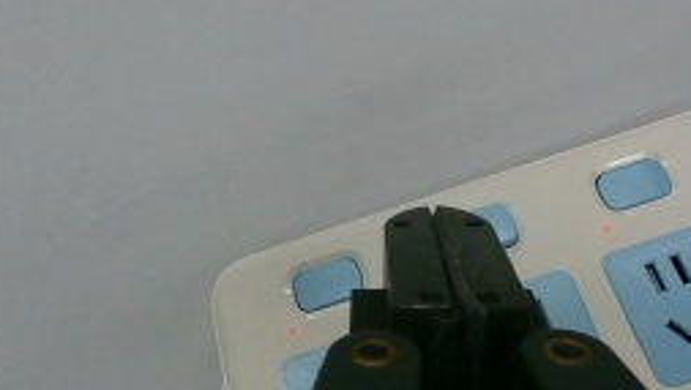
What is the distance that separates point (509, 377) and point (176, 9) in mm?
226

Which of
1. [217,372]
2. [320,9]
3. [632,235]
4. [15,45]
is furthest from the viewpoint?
[15,45]

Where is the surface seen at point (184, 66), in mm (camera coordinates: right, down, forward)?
(-63, -51, 241)

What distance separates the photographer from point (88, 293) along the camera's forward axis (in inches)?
8.01

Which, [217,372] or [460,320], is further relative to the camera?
[217,372]

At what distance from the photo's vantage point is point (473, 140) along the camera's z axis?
7.91 inches

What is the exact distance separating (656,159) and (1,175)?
0.748ft

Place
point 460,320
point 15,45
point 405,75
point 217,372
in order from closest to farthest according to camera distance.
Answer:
point 460,320 < point 217,372 < point 405,75 < point 15,45

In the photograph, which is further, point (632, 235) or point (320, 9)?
point (320, 9)

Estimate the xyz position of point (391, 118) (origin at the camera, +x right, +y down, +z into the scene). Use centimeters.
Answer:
(1.7, -2.7, 21.1)

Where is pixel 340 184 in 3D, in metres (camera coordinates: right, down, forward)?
(-0.002, -0.004, 0.203)

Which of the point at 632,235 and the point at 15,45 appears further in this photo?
the point at 15,45

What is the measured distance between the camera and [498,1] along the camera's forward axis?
0.739 ft

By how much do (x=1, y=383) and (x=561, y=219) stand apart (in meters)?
0.181

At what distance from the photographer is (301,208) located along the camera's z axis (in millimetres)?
202

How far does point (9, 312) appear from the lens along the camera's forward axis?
0.206 metres

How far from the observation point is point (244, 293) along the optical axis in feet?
0.526

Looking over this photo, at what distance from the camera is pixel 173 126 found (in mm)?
228

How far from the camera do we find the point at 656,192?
148mm

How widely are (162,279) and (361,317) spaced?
13.0cm

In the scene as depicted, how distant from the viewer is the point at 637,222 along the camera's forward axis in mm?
146

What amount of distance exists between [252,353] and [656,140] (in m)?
0.121
